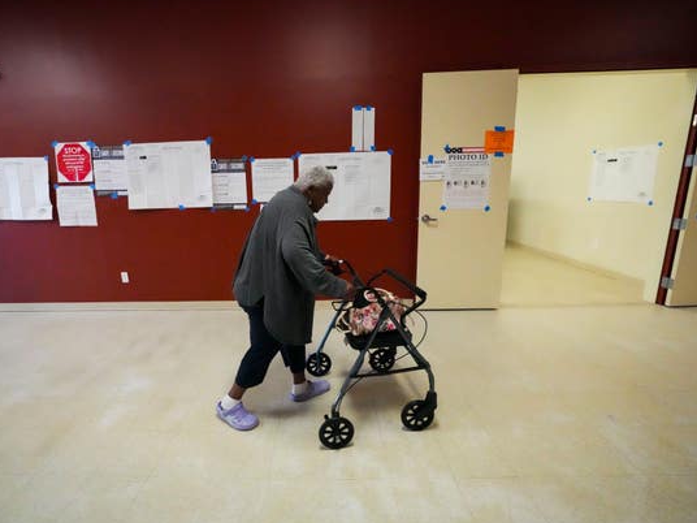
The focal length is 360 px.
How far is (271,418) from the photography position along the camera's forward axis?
2081 mm

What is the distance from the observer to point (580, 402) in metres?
2.20

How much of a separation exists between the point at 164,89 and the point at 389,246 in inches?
101

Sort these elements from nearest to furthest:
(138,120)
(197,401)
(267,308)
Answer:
(267,308), (197,401), (138,120)

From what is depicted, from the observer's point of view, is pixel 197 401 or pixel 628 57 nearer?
pixel 197 401

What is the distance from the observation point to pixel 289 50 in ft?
10.7

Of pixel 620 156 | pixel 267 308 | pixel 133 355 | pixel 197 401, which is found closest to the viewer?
pixel 267 308

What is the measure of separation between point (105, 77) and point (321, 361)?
10.6 feet

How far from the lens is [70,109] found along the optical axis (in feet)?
11.1

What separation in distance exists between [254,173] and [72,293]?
2333 mm

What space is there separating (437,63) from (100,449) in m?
3.75

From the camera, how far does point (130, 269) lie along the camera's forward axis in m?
3.72

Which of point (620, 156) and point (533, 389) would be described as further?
point (620, 156)

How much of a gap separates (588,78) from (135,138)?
5532 mm

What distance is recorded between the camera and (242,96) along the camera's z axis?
3356 millimetres

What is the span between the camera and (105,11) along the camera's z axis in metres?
3.21

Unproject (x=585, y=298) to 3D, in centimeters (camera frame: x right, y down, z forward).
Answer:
(260, 41, 398)

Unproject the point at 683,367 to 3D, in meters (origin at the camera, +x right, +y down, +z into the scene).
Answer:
(2.37, 0.75, 2.58)

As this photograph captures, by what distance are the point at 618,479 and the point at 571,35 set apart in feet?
11.4

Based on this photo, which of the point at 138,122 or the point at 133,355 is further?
the point at 138,122

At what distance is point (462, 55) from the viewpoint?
10.8 feet

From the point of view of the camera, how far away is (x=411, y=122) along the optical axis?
3.41 metres

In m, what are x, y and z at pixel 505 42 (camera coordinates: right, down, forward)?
(1.39, -1.95, 3.26)
